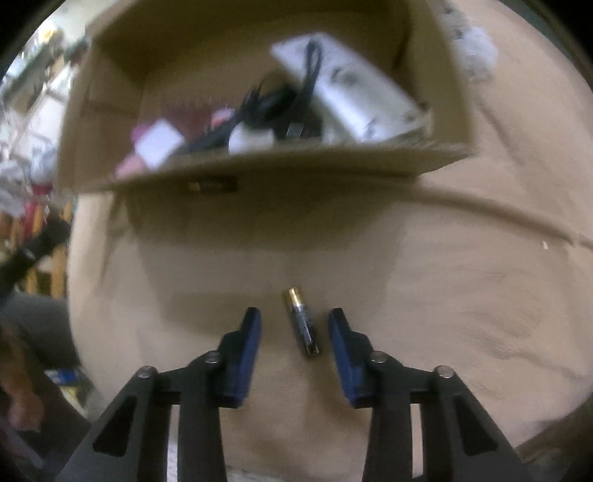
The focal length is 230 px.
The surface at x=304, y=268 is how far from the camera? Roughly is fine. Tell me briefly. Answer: Roughly 0.14 metres from the viewpoint.
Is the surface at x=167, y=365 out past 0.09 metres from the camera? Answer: yes
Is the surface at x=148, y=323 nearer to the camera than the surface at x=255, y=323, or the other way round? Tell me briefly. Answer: Pretty sure it's the surface at x=255, y=323.
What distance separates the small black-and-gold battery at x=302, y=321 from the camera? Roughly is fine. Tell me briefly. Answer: Roughly 0.13 metres.
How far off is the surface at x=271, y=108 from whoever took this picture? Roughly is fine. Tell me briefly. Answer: Looks like 0.13 metres.
